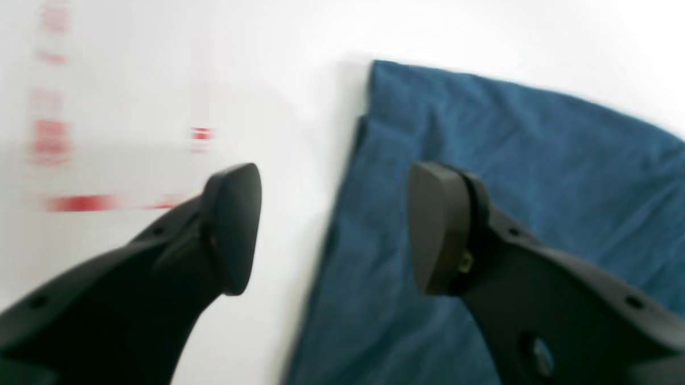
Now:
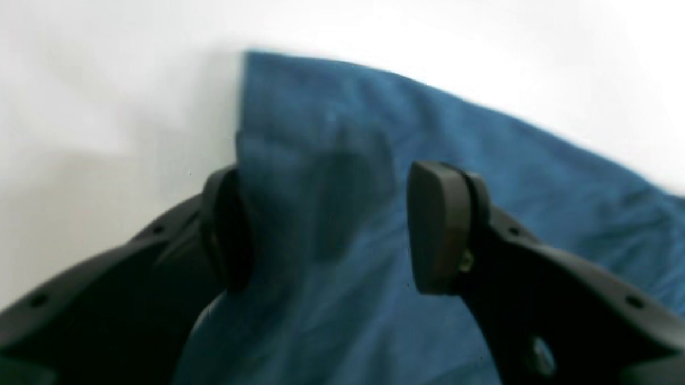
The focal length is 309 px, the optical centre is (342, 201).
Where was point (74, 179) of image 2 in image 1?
[279, 155]
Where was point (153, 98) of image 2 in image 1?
[318, 103]
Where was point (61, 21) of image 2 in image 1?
[265, 60]
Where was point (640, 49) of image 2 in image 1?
[679, 31]
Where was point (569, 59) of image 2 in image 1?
[612, 47]
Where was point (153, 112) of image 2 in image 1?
[318, 111]
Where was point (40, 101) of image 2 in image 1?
[258, 109]
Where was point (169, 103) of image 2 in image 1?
[327, 105]
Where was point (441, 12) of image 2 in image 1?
[504, 23]
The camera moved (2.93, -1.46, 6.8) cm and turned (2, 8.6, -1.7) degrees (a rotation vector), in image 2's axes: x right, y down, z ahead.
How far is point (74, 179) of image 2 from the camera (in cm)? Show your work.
Same point in image 1: (279, 155)
Lens distortion: small
Without the rotation = (279, 155) rotated by (-2, -8.6, 1.7) degrees = (231, 162)
Shift in x = 231 − 74 = 157 px
Pixels from centre = 231 − 342 = -111 px
Depth = (focal length × move right − pixels from centre × move ahead) / shift = (309 × 2.93 − (-111) × 6.8) / 157 = (905.37 − (-754.8)) / 157 = 1660.17 / 157 = 10.6 cm
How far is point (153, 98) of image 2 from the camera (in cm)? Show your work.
Same point in image 1: (318, 103)
Lens distortion: small
Without the rotation = (318, 103) rotated by (-2, -8.6, 1.7) degrees = (274, 111)
Shift in x = 274 − 153 = 121 px
Pixels from centre = 274 − 342 = -68 px
Depth = (focal length × move right − pixels from centre × move ahead) / shift = (309 × 2.93 − (-68) × 6.8) / 121 = (905.37 − (-462.4)) / 121 = 1367.77 / 121 = 11.3 cm
